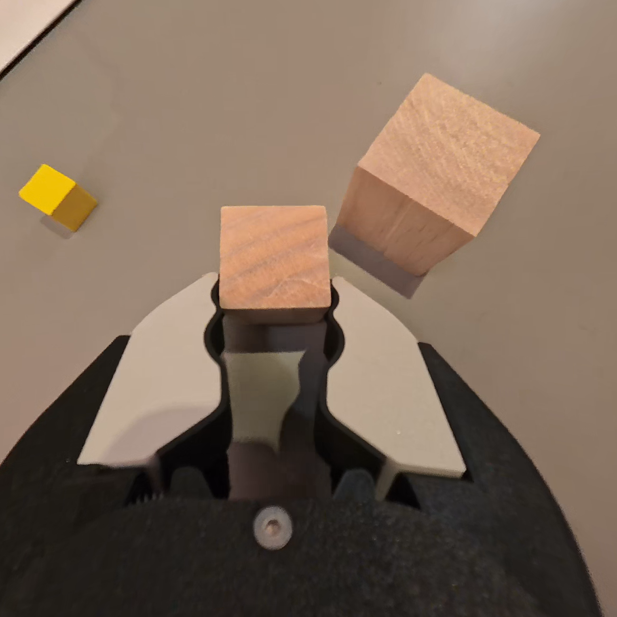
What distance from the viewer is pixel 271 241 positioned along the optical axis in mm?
114

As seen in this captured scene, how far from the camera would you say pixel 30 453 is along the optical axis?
5.7cm

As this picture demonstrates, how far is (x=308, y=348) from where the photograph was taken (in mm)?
159

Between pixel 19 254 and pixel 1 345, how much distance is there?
4.8 cm

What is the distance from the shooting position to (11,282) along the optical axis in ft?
0.496

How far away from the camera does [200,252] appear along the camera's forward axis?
16.3cm

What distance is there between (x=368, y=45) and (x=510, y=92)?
0.086m

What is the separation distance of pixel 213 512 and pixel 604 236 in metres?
0.223

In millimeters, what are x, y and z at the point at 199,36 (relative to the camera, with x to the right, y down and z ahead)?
(-68, -165, 188)

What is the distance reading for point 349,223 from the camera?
163 mm

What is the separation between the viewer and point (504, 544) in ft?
0.184

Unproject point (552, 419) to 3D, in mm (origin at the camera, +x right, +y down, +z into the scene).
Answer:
(109, 50, 164)

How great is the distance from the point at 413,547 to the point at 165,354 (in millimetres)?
66

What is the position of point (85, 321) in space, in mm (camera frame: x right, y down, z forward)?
(-113, 6, 151)

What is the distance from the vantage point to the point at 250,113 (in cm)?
18.1

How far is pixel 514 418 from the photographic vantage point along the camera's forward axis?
0.532ft

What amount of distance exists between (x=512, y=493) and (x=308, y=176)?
0.523ft

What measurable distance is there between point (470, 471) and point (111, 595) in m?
0.061
